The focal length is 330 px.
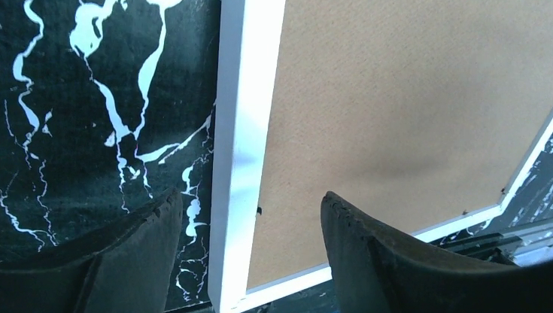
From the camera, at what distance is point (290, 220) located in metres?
0.210

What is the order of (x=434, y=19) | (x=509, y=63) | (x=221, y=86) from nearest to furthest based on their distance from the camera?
(x=221, y=86) < (x=434, y=19) < (x=509, y=63)

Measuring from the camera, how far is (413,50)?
190 millimetres

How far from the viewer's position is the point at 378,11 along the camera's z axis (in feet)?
0.538

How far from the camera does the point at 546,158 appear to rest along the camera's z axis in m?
0.437

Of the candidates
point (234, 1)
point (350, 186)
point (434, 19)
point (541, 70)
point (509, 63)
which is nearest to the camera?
point (234, 1)

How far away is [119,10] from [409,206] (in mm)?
254

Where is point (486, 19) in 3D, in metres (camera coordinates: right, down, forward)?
(0.131, -0.085, 0.210)

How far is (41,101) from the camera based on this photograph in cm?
12.6

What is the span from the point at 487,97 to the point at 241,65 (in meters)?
0.211

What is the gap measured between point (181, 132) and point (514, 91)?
0.868 ft

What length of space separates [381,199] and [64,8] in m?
0.227

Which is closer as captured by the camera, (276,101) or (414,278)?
(414,278)

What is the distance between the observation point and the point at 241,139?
6.07 inches

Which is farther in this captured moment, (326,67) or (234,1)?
(326,67)

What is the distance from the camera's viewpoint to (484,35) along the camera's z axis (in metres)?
0.217

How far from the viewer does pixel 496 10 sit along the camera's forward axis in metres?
0.210

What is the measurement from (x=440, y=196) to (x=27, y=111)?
30.6 centimetres

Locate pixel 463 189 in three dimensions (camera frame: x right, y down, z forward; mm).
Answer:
(175, 31, 314)

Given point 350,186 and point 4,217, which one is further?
point 350,186

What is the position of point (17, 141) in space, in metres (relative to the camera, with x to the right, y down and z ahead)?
(-0.109, -0.006, 0.129)

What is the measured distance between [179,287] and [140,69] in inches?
6.04

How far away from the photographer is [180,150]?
169 millimetres
